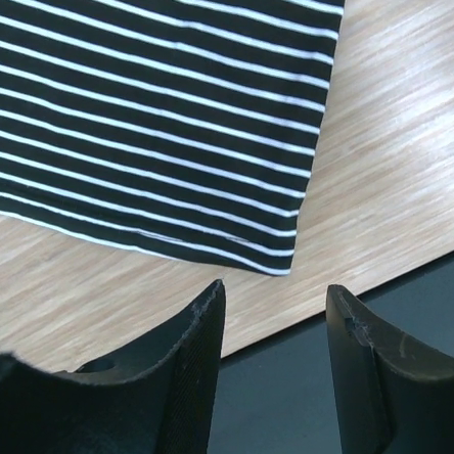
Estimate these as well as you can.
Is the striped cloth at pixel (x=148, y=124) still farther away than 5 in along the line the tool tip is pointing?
No

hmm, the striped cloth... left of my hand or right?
Left

